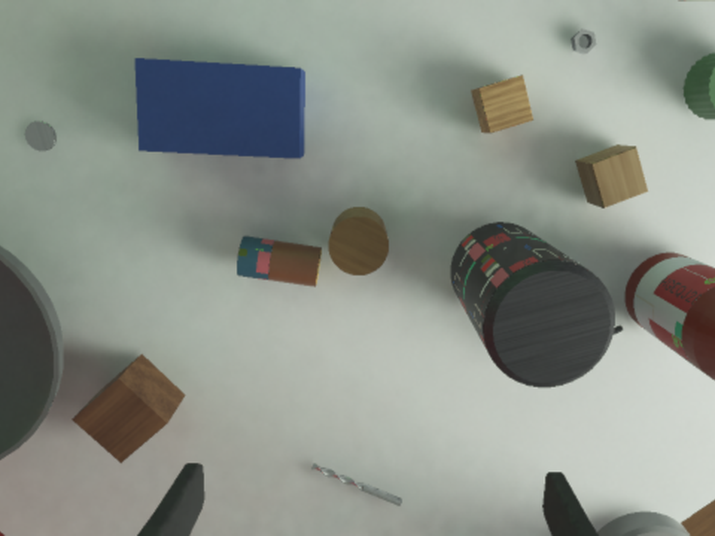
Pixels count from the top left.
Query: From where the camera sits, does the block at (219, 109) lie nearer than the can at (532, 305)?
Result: no
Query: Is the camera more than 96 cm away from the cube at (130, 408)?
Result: no
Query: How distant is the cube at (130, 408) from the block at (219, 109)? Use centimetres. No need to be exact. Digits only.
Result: 19
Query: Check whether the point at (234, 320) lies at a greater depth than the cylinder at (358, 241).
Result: yes
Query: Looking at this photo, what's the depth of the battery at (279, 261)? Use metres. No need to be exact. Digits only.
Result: 0.38
